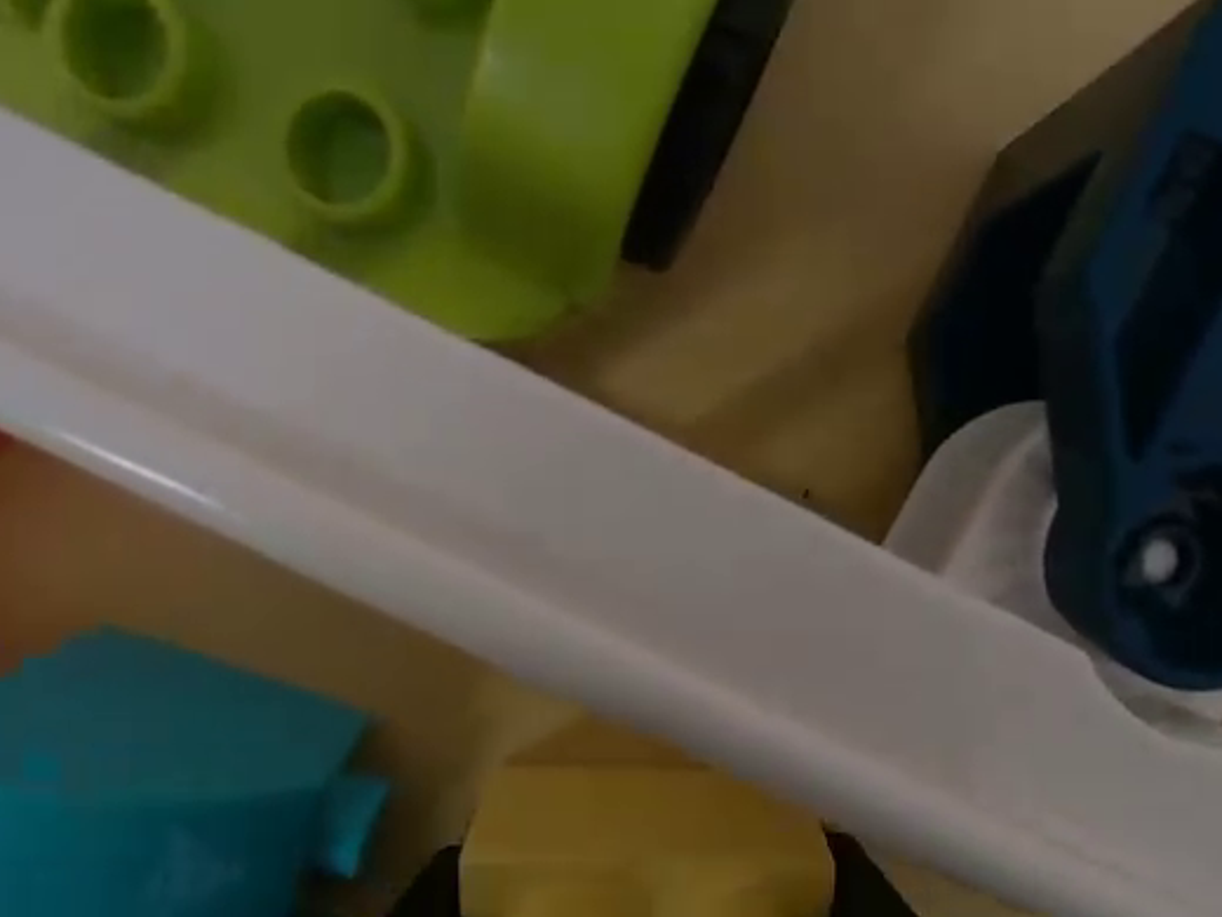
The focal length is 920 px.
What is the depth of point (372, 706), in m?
0.098
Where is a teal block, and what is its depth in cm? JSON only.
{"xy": [95, 859], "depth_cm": 6.7}
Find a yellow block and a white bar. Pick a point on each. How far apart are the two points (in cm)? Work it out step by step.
Yellow block: pixel (642, 899), depth: about 7.3 cm
White bar: pixel (574, 541), depth: about 5.3 cm
Offset in the image plane: about 2.8 cm
Depth offset = 7.3 - 5.3 = 2.0 cm
Straight-line distance = sqrt(offset in the image plane^2 + depth offset^2) = sqrt(2.8^2 + 2.0^2) = 3.4 cm
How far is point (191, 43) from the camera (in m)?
0.062
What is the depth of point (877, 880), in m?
0.081
